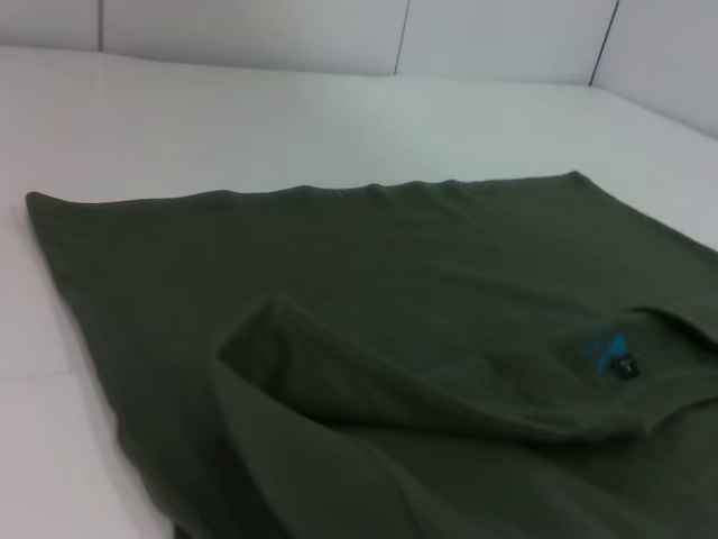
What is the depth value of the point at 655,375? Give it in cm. Depth: 39.9 cm.
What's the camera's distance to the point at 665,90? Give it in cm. Looks like 100.2 cm.
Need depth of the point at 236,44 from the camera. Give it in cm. I'd say 84.6 cm.
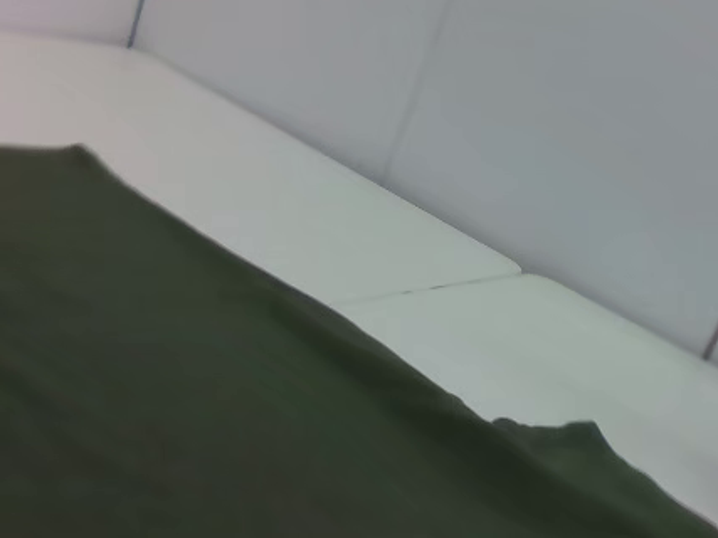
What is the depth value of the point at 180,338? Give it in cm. Depth: 58.4 cm.
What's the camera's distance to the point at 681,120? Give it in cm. Looks like 87.8 cm.
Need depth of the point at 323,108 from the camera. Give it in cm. I'd say 109.3 cm.
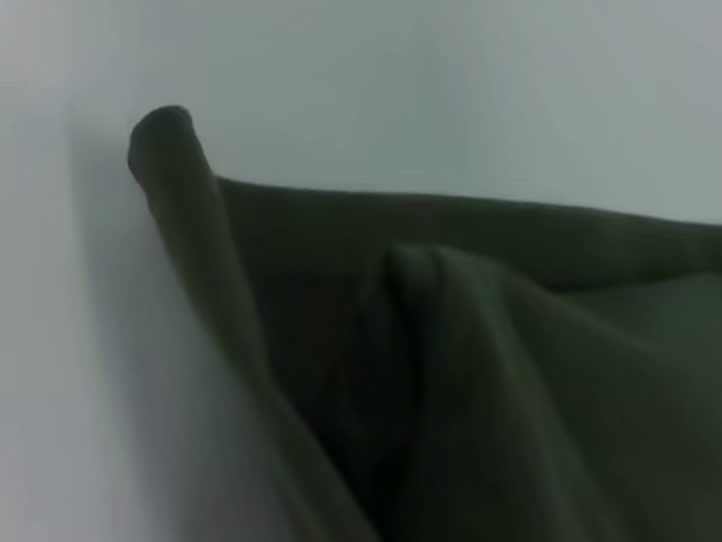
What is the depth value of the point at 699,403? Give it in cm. Depth: 29.6 cm.
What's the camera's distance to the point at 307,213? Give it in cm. Looks like 25.2 cm.
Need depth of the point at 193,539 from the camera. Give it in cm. I'd say 21.9 cm.
